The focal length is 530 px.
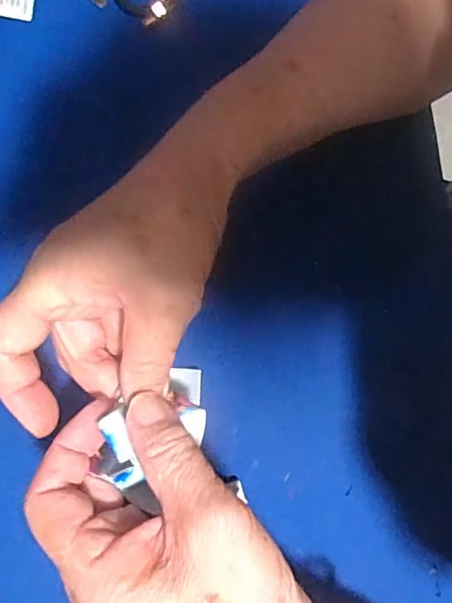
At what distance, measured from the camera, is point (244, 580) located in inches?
8.00

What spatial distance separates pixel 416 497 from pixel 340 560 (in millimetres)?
57

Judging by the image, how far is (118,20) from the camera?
352mm

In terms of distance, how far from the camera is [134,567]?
0.209m

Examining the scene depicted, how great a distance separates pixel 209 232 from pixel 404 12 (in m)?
0.175

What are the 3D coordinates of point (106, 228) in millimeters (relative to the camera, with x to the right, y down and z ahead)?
(-50, -31, 224)

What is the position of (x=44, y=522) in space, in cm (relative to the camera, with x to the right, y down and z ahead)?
(-7.2, 8.7, 22.2)

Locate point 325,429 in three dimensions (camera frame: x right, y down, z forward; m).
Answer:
(0.060, 0.076, 0.324)

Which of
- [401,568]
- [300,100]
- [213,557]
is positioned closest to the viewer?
[213,557]

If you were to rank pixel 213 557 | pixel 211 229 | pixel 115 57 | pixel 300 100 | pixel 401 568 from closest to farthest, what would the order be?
pixel 213 557
pixel 211 229
pixel 300 100
pixel 401 568
pixel 115 57

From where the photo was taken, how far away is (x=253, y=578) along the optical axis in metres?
0.204

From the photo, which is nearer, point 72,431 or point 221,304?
point 72,431

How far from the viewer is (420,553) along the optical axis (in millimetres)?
309

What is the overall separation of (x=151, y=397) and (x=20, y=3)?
0.948 ft

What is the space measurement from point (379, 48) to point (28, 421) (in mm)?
259

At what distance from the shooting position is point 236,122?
24.2cm

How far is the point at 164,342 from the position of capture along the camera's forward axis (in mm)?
237

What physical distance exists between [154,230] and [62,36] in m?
0.216

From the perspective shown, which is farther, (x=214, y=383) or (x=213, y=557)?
(x=214, y=383)

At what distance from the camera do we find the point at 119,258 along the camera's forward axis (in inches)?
8.83

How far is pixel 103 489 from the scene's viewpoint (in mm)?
245

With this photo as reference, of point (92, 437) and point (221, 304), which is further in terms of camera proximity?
point (221, 304)

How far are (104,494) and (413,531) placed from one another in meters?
0.181
